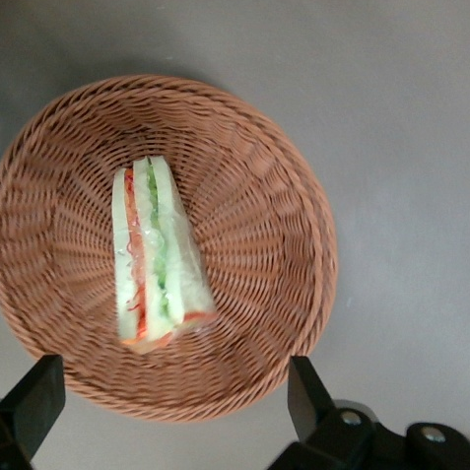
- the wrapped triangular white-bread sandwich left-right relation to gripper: Left
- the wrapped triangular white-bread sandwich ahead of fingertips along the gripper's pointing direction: 4 in
